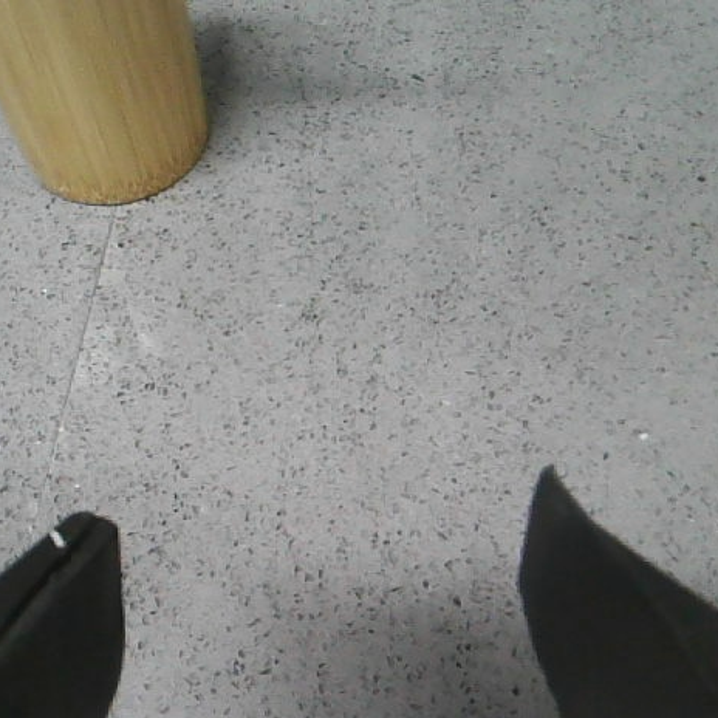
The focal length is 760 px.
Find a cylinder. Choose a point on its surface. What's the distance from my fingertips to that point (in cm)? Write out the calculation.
Where the fingertips would meet: at (321, 562), depth ≈ 11.7 cm
Cylinder: at (95, 81), depth ≈ 26.3 cm
Ahead = object depth - fingertip depth = 26.3 - 11.7 = 14.6 cm
Right of the fingertips ≈ -7.4 cm
Down from the fingertips ≈ -12.5 cm
Distance = √(ahead² + right² + down²) = √(14.6² + (-7.4)² + (-12.5)²) = 20.6 cm
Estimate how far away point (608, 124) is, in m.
0.327
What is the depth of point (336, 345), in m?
0.280
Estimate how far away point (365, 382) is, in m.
0.272
